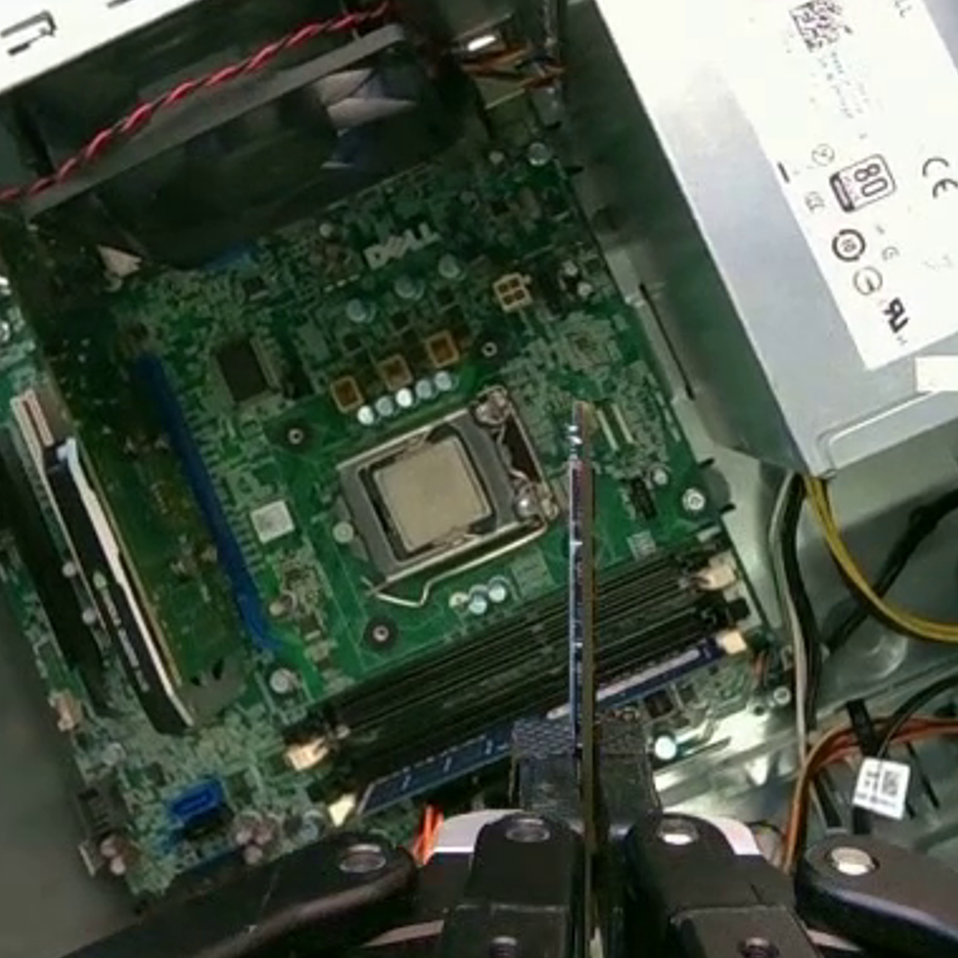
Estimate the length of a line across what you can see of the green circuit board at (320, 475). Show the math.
Physical span ≈ 24.3 cm
Edges: (5, 586), (650, 360)
Span in the image = √((650 − 5)² + (586 − 360)²) = 683 px
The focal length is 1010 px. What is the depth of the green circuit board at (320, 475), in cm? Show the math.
Distance = focal length × physical span ÷ span in the image = 1010 × 24.3 ÷ 683 = 35.9 cm
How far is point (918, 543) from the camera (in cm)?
34.6
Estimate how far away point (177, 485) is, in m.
0.33
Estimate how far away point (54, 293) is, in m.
0.31
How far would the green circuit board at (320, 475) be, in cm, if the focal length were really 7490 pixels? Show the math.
Distance = focal length × physical span ÷ span in the image = 7490 × 24.3 ÷ 683 = 266.5 cm
